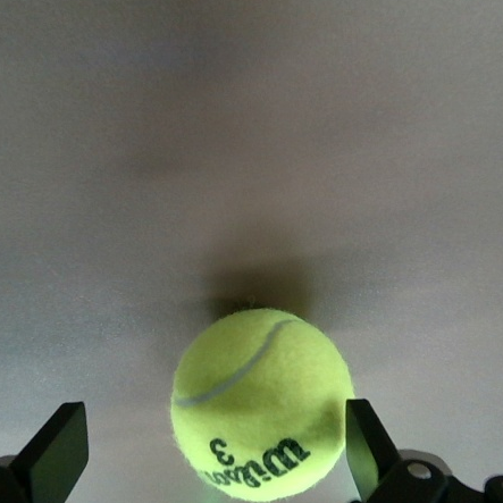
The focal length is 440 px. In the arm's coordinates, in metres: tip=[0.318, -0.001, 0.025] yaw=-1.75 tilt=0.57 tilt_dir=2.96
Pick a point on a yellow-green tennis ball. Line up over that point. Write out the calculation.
Yellow-green tennis ball: at (261, 388)
Where the gripper would land: (216, 408)
Error right in the picture ≈ 0.015 m
Error up in the picture ≈ 0.028 m
Picture right, in the arm's axes = (cos(yaw), sin(yaw)) = (cos(-1.75), sin(-1.75)) = (-0.178, -0.984)
Picture up, in the arm's axes = (-sin(yaw), cos(yaw)) = (0.984, -0.178)
Move = error right * picture right + error up * picture up = 0.015 * (-0.178, -0.984) + 0.028 * (0.984, -0.178) = (0.025, -0.020) m
New position = tip + move = (0.318, -0.001) + (0.025, -0.020) = (0.343, -0.021) m
Length of the move = sqrt(0.025^2 + (-0.020)^2) = 0.032 m
Lined up already (within 0.02 m)? 0.032 >= 0.02, so no
